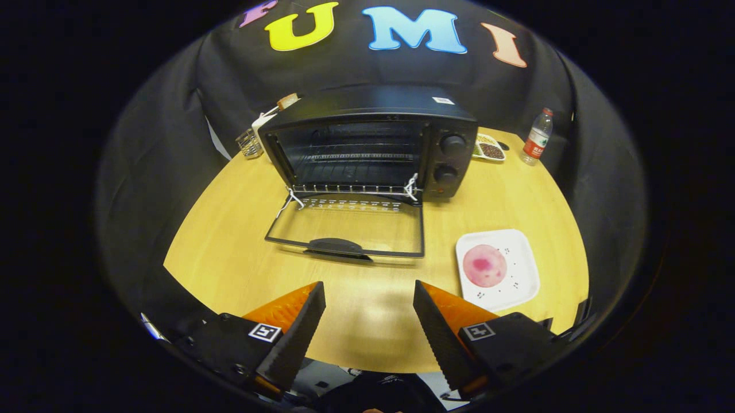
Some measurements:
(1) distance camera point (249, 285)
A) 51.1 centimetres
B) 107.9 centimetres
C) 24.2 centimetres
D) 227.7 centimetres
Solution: C
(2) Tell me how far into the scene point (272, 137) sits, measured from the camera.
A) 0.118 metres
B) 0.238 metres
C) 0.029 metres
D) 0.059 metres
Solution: B
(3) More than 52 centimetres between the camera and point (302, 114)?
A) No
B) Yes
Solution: A
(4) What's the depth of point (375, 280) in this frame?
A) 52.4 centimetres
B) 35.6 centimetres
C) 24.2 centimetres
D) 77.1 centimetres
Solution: C
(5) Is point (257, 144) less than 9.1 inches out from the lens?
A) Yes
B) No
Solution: B
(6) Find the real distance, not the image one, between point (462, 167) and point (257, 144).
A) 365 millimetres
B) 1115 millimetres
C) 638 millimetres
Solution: C
